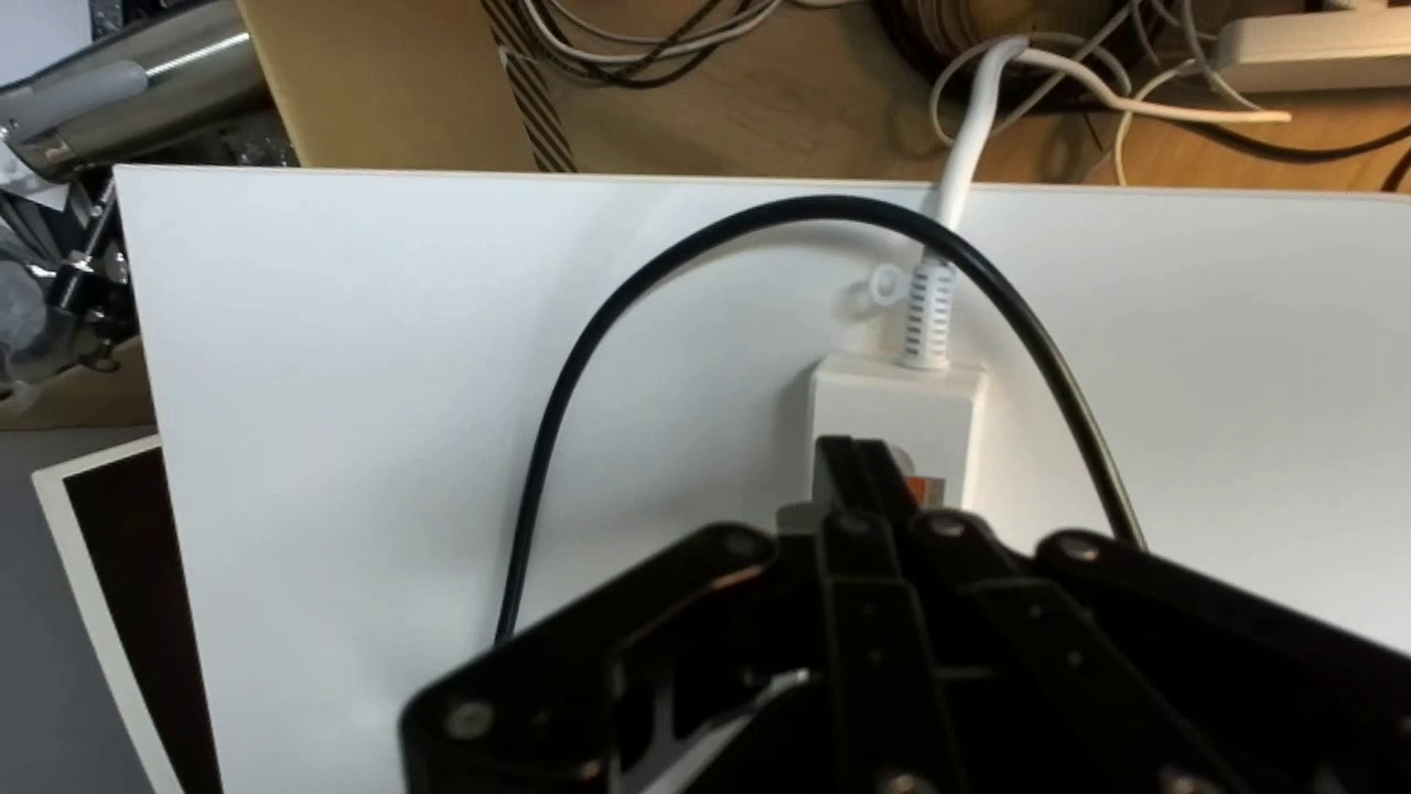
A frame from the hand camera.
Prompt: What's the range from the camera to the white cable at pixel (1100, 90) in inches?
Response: 31.7

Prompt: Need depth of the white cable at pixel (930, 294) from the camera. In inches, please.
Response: 9.3

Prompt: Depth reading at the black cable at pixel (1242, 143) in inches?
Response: 31.7

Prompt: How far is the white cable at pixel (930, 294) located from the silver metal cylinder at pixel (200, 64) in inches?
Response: 26.2

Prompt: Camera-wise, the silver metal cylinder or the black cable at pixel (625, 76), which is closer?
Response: silver metal cylinder

